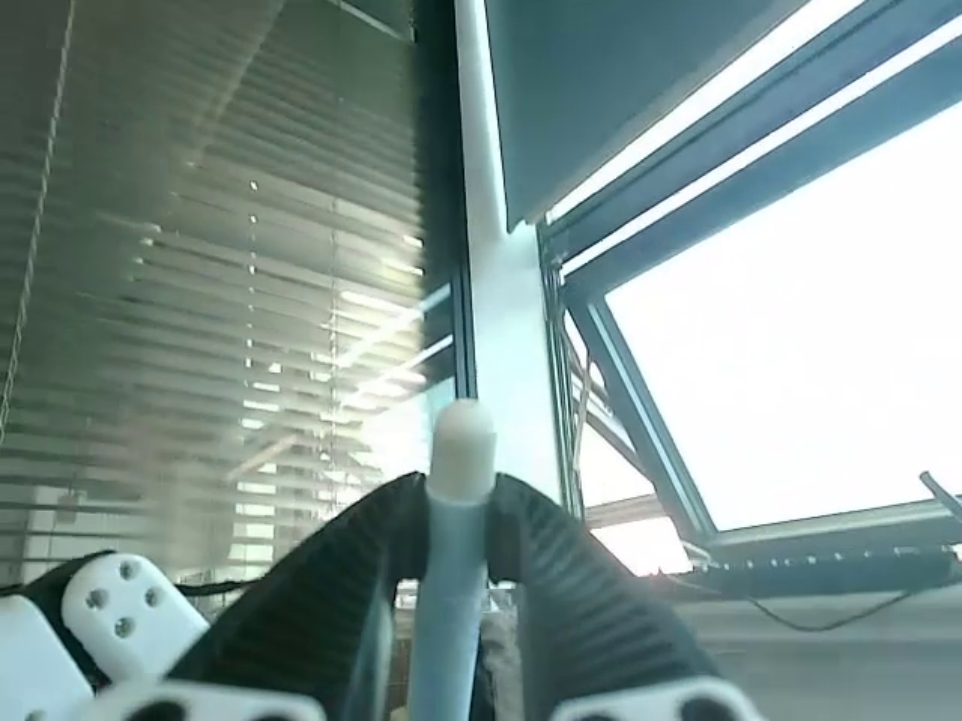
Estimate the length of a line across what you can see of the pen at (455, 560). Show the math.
Actual size ≈ 1.1 cm
Edge pixels: (427, 558), (486, 563)
Size in the image = √((486 - 427)² + (563 - 558)²) = 59 px
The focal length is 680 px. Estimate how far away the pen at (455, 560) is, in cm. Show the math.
Distance = focal length × actual size / size in the image = 680 × 1.1 / 59 = 12.7 cm
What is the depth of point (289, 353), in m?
0.796
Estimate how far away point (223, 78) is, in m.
0.836
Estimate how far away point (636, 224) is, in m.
0.942
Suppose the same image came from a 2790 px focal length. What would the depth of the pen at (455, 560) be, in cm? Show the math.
Distance = focal length × actual size / size in the image = 2790 × 1.1 / 59 = 52.0 cm
